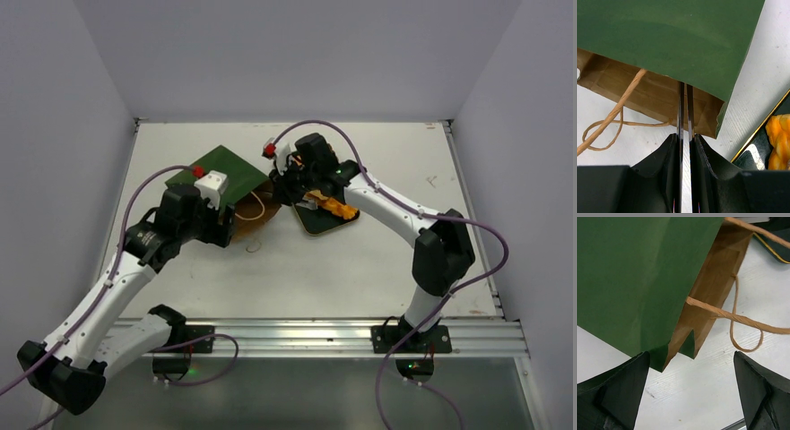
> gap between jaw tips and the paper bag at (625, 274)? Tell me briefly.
Roughly 10 centimeters.
